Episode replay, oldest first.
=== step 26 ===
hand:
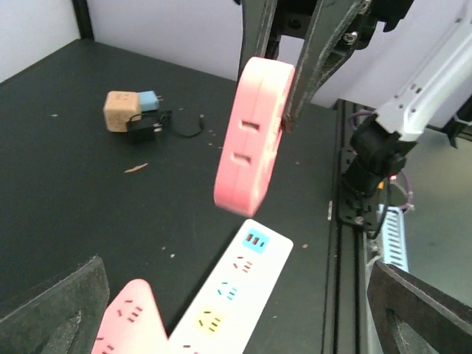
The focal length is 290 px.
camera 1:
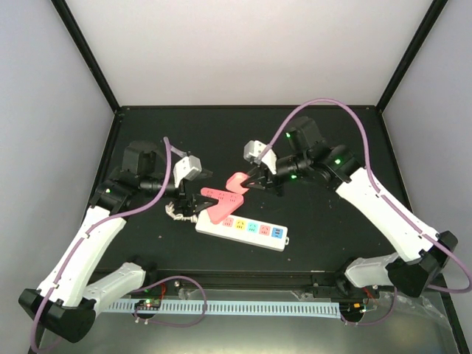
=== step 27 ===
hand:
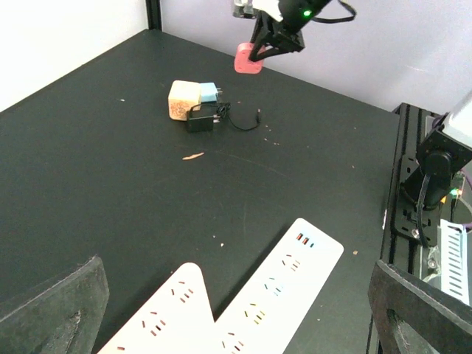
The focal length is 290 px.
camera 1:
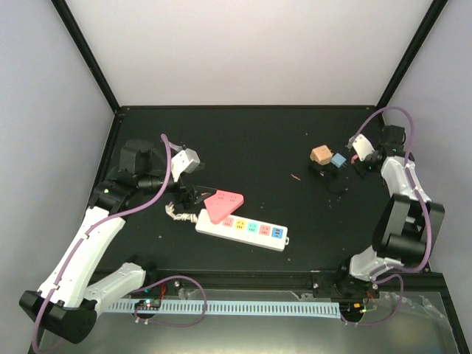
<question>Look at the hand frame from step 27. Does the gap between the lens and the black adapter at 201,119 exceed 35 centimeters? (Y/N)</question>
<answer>Y.</answer>
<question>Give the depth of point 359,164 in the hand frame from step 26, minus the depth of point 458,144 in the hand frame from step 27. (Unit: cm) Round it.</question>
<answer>10 centimeters.</answer>
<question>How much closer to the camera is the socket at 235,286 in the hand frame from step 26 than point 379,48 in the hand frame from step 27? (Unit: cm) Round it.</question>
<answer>30 centimeters.</answer>
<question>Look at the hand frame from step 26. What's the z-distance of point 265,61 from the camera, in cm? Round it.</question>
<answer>Around 11 centimeters.</answer>
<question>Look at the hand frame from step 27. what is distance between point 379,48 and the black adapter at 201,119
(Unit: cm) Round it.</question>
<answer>Around 45 centimeters.</answer>
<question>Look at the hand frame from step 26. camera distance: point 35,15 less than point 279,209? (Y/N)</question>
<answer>N.</answer>
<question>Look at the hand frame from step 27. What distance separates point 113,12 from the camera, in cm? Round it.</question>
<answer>Around 71 centimeters.</answer>
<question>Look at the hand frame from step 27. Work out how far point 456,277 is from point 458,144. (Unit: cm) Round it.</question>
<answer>Around 20 centimeters.</answer>
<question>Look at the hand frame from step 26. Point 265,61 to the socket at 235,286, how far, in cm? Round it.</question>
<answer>Around 31 centimeters.</answer>
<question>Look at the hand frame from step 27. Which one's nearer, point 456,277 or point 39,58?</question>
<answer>Point 456,277.</answer>
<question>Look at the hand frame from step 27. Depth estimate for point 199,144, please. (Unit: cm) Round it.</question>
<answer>Around 55 centimeters.</answer>
